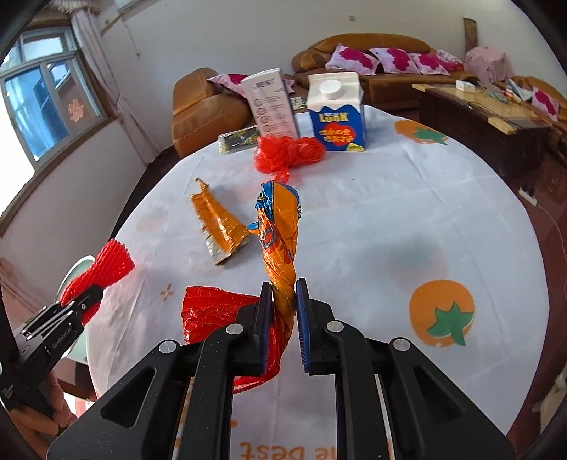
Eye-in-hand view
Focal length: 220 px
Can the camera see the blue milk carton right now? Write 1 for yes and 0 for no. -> 1
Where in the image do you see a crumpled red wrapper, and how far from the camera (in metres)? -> (213, 311), 0.111 m
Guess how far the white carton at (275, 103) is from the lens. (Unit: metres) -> ~0.260 m
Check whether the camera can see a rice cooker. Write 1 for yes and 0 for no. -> 0
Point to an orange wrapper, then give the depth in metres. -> (220, 226), 0.223 m
